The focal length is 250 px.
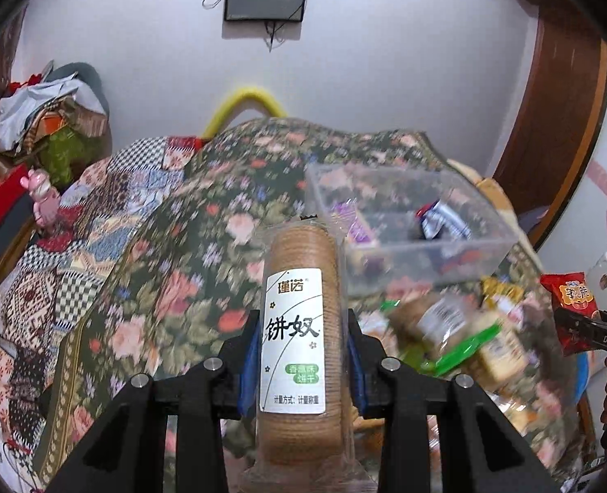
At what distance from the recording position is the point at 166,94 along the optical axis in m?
1.058

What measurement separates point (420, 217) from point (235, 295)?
254 mm

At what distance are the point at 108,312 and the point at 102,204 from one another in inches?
23.42

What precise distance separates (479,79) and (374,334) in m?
2.079

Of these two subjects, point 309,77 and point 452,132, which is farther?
point 452,132

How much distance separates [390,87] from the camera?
1272 mm

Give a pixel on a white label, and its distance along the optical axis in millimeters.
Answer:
(297,327), 89 millimeters

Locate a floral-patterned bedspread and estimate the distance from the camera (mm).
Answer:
(188, 242), 277 mm

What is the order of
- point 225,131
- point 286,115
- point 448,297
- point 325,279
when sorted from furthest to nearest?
point 286,115
point 225,131
point 448,297
point 325,279

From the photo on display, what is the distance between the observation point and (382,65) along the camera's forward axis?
1.161m

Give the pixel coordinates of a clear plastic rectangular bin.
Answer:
[409,249]

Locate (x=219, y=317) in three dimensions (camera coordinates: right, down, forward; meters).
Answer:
(-0.082, 0.070, 0.231)

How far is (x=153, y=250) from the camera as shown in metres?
0.315

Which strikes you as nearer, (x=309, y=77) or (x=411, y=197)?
(x=411, y=197)

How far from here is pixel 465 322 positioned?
0.156m

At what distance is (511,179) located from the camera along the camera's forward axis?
1568mm

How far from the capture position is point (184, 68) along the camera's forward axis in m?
0.985

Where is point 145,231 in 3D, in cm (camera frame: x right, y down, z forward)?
(-25.8, -2.5, 35.2)

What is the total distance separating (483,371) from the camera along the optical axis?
15.6 centimetres

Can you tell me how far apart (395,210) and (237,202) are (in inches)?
9.36
